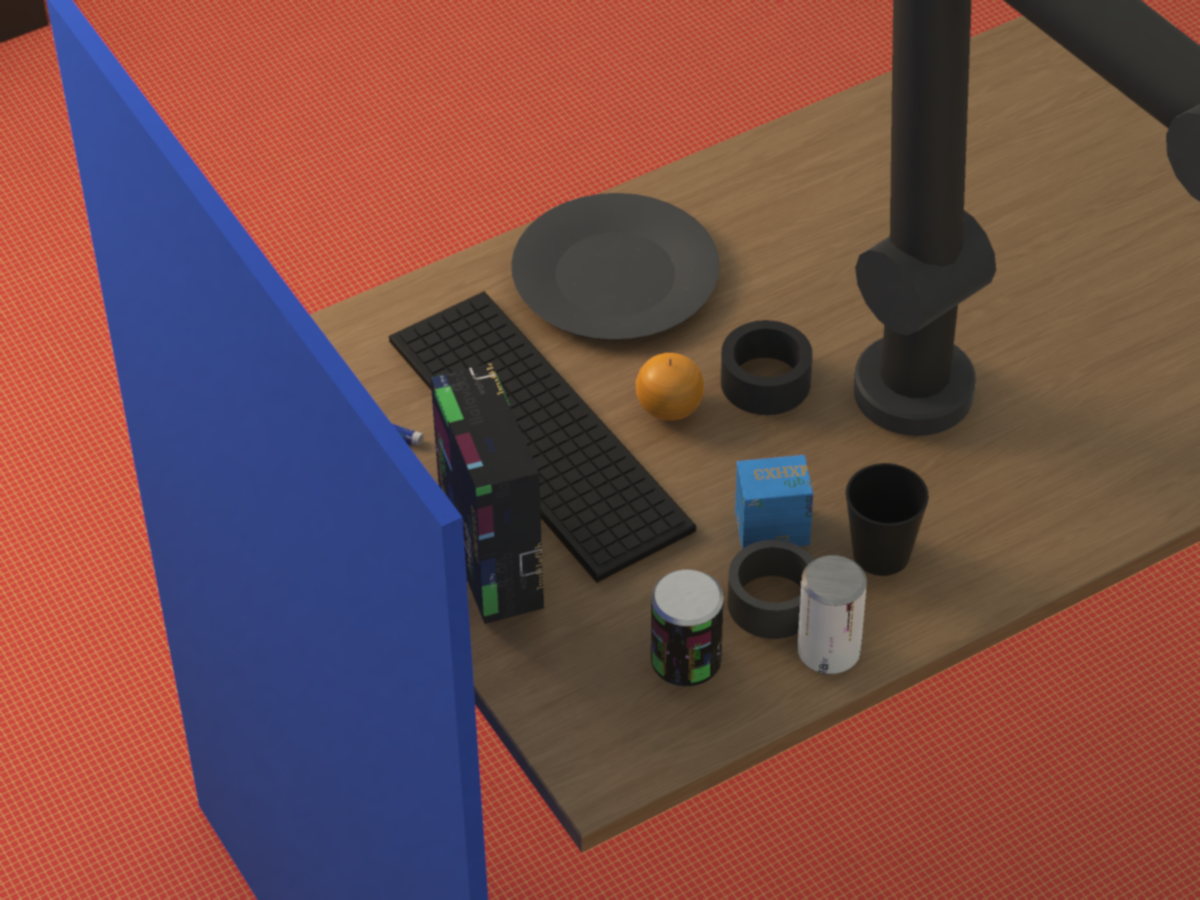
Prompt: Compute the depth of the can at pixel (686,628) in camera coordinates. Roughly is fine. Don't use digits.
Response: Three hundred five centimetres.

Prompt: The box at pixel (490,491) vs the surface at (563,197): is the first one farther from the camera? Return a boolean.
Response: False

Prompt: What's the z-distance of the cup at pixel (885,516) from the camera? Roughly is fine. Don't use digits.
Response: Three hundred twenty-four centimetres.

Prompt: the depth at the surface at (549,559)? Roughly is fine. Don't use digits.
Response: Three hundred twenty-four centimetres.

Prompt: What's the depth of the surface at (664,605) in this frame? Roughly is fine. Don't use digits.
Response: Three hundred five centimetres.

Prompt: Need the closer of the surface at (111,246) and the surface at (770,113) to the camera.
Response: The surface at (111,246).

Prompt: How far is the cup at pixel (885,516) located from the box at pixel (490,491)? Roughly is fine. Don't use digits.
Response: Forty-seven centimetres.

